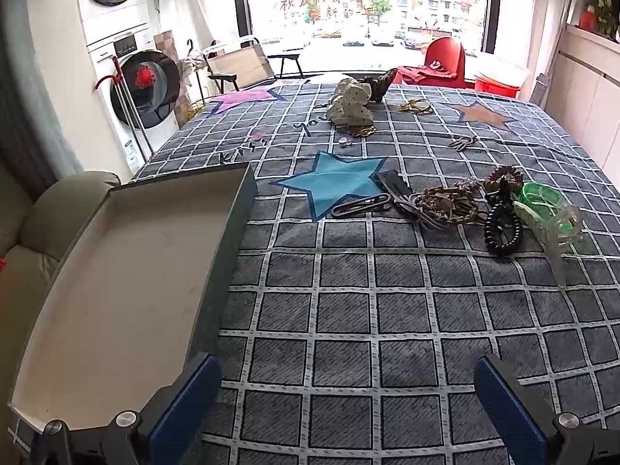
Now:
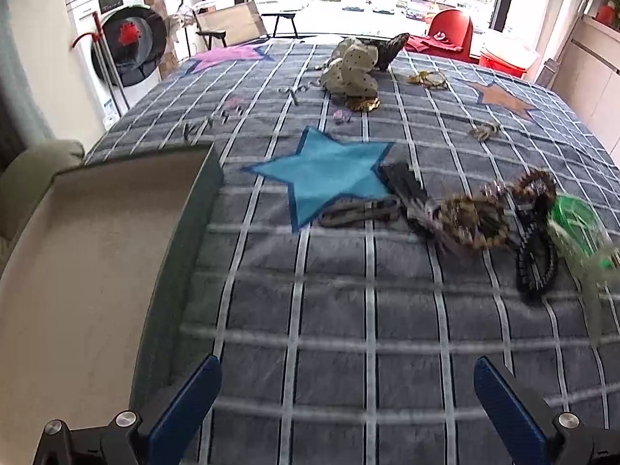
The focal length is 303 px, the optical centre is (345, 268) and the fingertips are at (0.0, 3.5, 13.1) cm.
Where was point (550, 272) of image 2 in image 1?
[516, 238]
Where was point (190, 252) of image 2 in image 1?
[237, 239]
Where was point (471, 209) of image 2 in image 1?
[446, 196]
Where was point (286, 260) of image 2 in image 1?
[308, 240]
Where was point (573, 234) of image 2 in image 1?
[538, 211]
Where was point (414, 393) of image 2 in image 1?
[407, 321]
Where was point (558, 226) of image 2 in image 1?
[523, 205]
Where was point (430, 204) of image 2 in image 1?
[414, 196]
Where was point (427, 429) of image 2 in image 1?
[418, 344]
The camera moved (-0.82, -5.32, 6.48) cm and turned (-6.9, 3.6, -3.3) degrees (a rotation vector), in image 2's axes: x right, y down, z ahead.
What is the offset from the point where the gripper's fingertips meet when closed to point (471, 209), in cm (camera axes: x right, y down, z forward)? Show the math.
Same point in image 1: (446, 196)
Lens distortion: small
Without the rotation = (446, 196) rotated by (6.9, -3.6, 3.3) degrees = (433, 164)
Parallax in y = 164 - 209 = -45 px
Pixels from centre = 164 - 268 = -104 px
Depth = (focal length * move down - pixels from centre * move ahead) / parallax = (303 * (-5.32) - (-104) * 6.48) / (-45) = (-1611.96 - (-673.92)) / (-45) = -938.04 / (-45) = 20.8 cm
Right of the camera: about 9.4 cm
Down from the camera: about -4.4 cm
Offset = (right, down, depth) - fingertips = (9.4, -4.4, 20.8) - (0.0, 3.5, 13.1) = (9.4, -7.9, 7.7) cm
Would closing now pinch that exact spot? no
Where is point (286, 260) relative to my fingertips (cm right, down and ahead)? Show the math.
Same point in image 1: (308, 240)
Lens distortion: small
Without the rotation = (308, 240) rotated by (6.9, -3.6, 3.3) degrees = (290, 199)
Parallax in y = 199 - 260 = -61 px
Pixels from centre = 199 - 268 = -69 px
Depth = (focal length * move down - pixels from centre * move ahead) / parallax = (303 * (-5.32) - (-69) * 6.48) / (-61) = (-1611.96 - (-447.12)) / (-61) = -1164.84 / (-61) = 19.1 cm
Right of the camera = (x - centre x) * depth / focal length = (286 - 345) * 19.1 / 303 = -3.7 cm
Down from the camera = (y - centre y) * depth / focal length = (260 - 268) * 19.1 / 303 = -0.5 cm
Offset = (right, down, depth) - fingertips = (-3.7, -0.5, 19.1) - (0.0, 3.5, 13.1) = (-3.7, -4.0, 6.0) cm
Would closing now pinch that exact spot? no
